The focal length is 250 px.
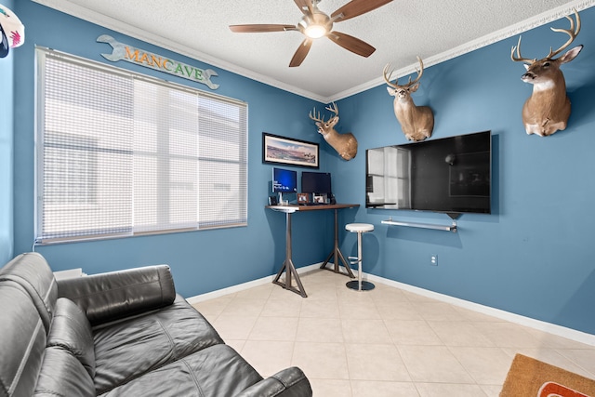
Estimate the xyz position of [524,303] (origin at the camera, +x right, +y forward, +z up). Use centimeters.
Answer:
(219, 243, -101)

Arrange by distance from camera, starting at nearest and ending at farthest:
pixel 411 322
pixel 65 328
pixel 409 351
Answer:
pixel 65 328
pixel 409 351
pixel 411 322

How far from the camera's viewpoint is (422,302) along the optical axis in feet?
9.65

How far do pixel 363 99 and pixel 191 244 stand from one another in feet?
10.3

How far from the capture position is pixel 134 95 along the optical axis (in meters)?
2.52

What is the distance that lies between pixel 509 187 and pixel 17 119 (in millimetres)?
4388

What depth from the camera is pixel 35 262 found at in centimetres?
139

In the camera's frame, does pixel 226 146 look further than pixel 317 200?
No

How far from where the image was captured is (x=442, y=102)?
2986 millimetres

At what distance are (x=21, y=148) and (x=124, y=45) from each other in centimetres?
129

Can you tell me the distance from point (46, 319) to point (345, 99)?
4.11 m

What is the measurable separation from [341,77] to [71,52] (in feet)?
9.71

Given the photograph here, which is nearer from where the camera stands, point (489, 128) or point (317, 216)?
point (489, 128)

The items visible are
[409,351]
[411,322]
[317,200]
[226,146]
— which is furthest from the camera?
[317,200]

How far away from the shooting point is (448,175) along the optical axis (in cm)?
287

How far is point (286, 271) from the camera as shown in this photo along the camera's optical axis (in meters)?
3.33

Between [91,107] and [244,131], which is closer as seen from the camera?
[91,107]

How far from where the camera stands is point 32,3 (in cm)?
206

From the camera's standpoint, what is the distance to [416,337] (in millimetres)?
2232

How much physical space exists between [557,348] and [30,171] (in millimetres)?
4512

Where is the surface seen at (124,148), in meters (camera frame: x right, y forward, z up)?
(-1.69, 2.45, 0.49)

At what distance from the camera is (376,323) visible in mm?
2471

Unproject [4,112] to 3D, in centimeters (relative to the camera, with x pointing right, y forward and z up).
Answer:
(-200, 172, 58)
